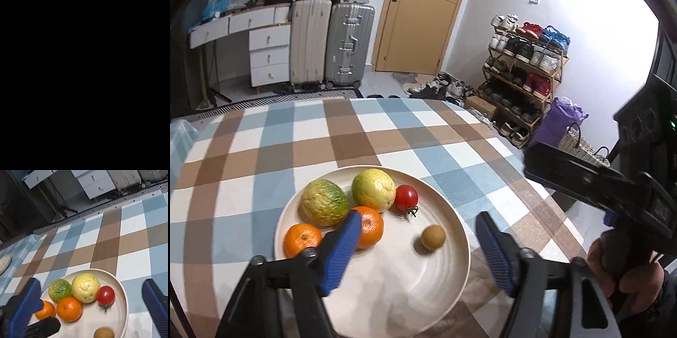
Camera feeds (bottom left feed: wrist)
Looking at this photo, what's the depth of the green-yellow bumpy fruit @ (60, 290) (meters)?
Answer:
0.275 m.
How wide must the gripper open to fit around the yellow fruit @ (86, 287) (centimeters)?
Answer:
4.6 cm.
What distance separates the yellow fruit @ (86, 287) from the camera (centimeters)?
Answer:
24.7 cm.
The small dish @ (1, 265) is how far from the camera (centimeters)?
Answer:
92.5 cm.
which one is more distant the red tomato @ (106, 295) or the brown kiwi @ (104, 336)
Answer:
The red tomato.
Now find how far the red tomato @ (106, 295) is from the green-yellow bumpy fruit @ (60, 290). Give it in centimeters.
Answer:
9.0 cm.
